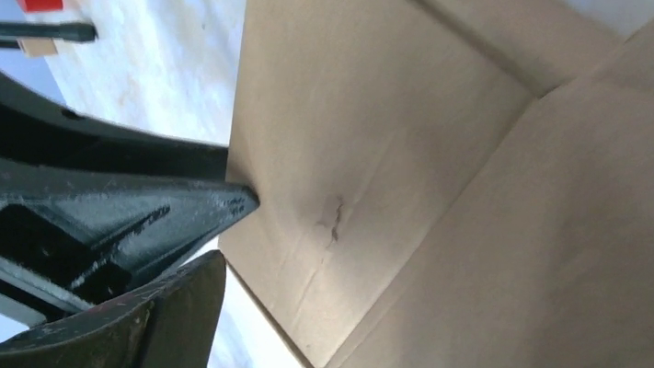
Is the cardboard at column 479, row 253 less than 20 centimetres away from the gripper tips or not? Reply YES or NO.

YES

